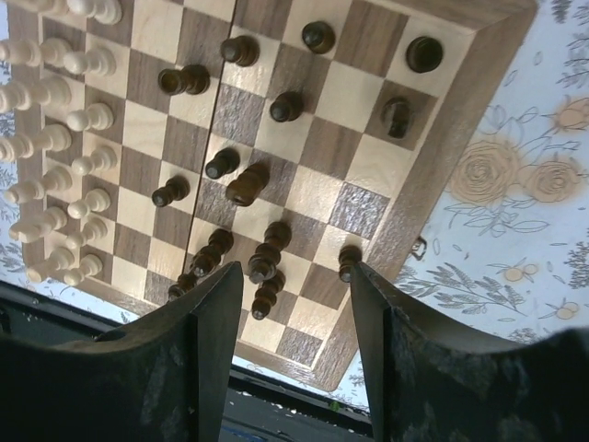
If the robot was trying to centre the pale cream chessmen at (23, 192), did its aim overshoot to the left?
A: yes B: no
B
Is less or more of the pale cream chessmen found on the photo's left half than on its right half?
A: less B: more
B
